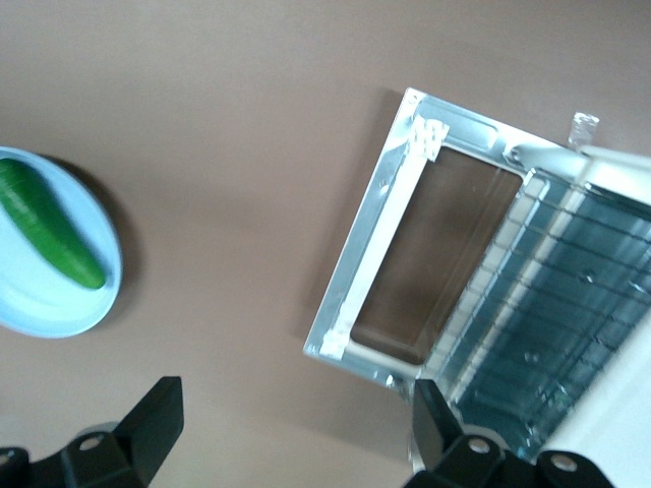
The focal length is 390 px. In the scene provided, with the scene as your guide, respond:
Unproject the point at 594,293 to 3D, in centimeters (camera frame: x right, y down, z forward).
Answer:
(23.9, 4.4, 35.1)

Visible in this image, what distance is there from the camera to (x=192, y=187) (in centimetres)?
41.7

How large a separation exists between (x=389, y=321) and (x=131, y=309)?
314 millimetres

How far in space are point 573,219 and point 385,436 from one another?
1.153 ft

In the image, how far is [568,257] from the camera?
0.34 metres

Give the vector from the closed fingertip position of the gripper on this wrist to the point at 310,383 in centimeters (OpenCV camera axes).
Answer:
(-1.5, 12.2, 33.7)

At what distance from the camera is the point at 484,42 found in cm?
34.5

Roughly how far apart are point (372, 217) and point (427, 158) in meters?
0.07

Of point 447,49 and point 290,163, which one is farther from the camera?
point 290,163

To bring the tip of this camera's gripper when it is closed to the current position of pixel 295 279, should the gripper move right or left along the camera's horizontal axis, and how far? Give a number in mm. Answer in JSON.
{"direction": "left", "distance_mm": 29}

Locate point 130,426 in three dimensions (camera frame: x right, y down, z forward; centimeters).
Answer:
(-5.4, 4.9, 10.5)

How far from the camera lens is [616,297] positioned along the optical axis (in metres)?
0.35

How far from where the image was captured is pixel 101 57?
38.1 cm

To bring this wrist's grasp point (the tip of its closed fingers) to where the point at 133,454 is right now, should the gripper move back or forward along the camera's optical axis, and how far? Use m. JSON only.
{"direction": "back", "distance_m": 0.051}

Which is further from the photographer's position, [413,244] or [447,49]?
[413,244]

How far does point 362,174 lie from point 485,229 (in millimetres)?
139

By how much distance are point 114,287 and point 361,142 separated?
0.32 metres

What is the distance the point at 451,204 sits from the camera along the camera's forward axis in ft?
1.31

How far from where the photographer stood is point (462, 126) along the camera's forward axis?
0.34m

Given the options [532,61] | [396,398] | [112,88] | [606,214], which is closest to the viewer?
[606,214]

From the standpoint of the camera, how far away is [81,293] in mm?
473

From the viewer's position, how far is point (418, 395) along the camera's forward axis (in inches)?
5.04

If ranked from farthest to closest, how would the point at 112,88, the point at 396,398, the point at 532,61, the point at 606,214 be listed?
the point at 396,398, the point at 112,88, the point at 532,61, the point at 606,214

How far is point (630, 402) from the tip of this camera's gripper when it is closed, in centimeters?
18.9

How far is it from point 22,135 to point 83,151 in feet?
0.23

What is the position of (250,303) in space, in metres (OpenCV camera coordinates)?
(-0.093, 0.069, 0.461)
